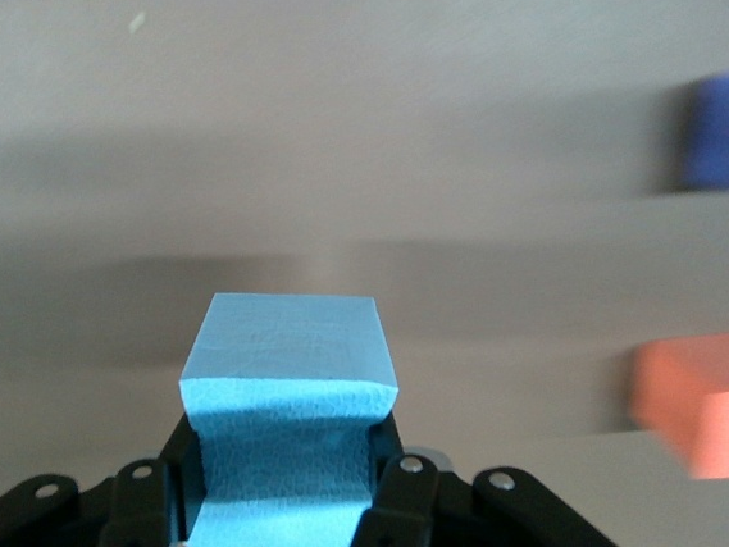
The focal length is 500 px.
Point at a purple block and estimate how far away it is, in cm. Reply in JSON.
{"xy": [709, 133], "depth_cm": 27.9}
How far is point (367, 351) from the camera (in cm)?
14.3
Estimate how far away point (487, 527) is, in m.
0.101
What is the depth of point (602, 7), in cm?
26.1
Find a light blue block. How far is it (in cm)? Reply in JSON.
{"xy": [287, 374], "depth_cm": 13.0}
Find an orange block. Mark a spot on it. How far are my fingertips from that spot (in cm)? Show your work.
Where the fingertips would meet: at (289, 422), depth ~ 16.4 cm
Orange block: at (682, 400), depth ~ 29.7 cm
Forward = object depth - fingertip depth = 29.7 - 16.4 = 13.3 cm
Right of the fingertips ~ 22.9 cm
Down from the fingertips ~ 3.6 cm
Distance = sqrt(forward**2 + right**2 + down**2) = sqrt(13.3**2 + 22.9**2 + 3.6**2) = 26.7 cm
